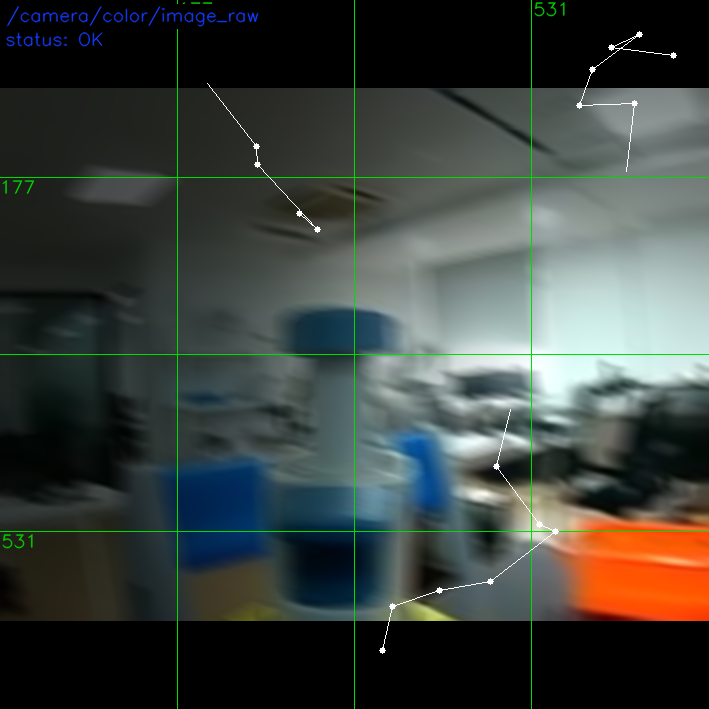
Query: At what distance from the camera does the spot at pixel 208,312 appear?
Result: Approx. 4.99 meters.
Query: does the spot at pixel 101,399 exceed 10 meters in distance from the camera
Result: No.
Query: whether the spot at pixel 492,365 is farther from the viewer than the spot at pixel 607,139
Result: Yes.
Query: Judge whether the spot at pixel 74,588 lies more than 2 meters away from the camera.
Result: Yes.
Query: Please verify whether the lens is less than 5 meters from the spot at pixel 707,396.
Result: Yes.
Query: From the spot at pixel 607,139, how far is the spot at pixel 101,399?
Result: Approx. 5.38 meters.
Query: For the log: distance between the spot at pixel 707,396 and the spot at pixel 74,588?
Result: Approx. 3.99 meters.
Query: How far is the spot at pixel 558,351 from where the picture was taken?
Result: Approx. 5.58 meters.
